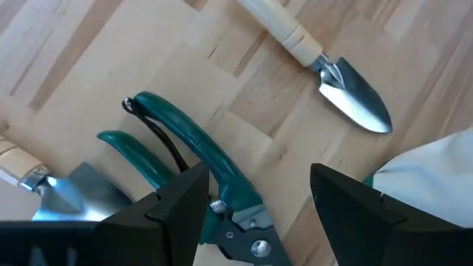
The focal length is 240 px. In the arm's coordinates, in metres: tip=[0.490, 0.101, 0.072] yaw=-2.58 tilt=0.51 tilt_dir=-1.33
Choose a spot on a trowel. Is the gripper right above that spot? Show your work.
Trowel: at (345, 88)
Going straight down, the gripper lands at: (244, 174)
Error right in the picture: about 0.072 m
Error up in the picture: about 0.059 m
Picture right, in the arm's axes = (cos(yaw), sin(yaw)) = (cos(-2.58), sin(-2.58)) = (-0.846, -0.533)
Picture up, in the arm's axes = (-sin(yaw), cos(yaw)) = (0.533, -0.846)
Move = error right * picture right + error up * picture up = 0.072 * (-0.846, -0.533) + 0.059 * (0.533, -0.846) = (-0.029, -0.088) m
Target = tip + move = (0.490, 0.101) + (-0.029, -0.088) = (0.461, 0.013) m
Length of the move = sqrt((-0.029)^2 + (-0.088)^2) = 0.093 m
Lined up (within 0.02 m)? 0.093 >= 0.02, so no
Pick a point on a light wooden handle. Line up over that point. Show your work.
Light wooden handle: at (271, 14)
Going straight down, the gripper lands at: (244, 174)
Error right in the picture: about 0.016 m
Error up in the picture: about 0.102 m
Picture right, in the arm's axes = (cos(yaw), sin(yaw)) = (cos(-2.58), sin(-2.58)) = (-0.846, -0.533)
Picture up, in the arm's axes = (-sin(yaw), cos(yaw)) = (0.533, -0.846)
Move = error right * picture right + error up * picture up = 0.016 * (-0.846, -0.533) + 0.102 * (0.533, -0.846) = (0.041, -0.095) m
Target = tip + move = (0.490, 0.101) + (0.041, -0.095) = (0.531, 0.006) m
Length of the move = sqrt(0.041^2 + (-0.095)^2) = 0.103 m
Already lined up (within 0.02 m)? 0.103 >= 0.02, so no
